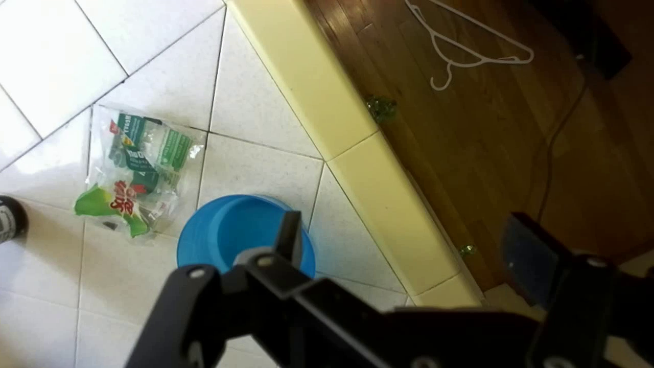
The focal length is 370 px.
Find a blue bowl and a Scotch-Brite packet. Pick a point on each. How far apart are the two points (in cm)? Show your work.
Blue bowl: pixel (232, 226), depth ≈ 36.0 cm
Scotch-Brite packet: pixel (144, 148), depth ≈ 33.3 cm
Difference across the image ≈ 10.1 cm
Depth difference = 36.0 − 33.3 = 2.7 cm
Total distance = √(difference across the image² + depth difference²) = √(10.1² + 2.7²) = 10.5 cm
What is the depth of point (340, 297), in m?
0.09
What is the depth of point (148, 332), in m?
0.09
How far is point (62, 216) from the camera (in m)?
0.37
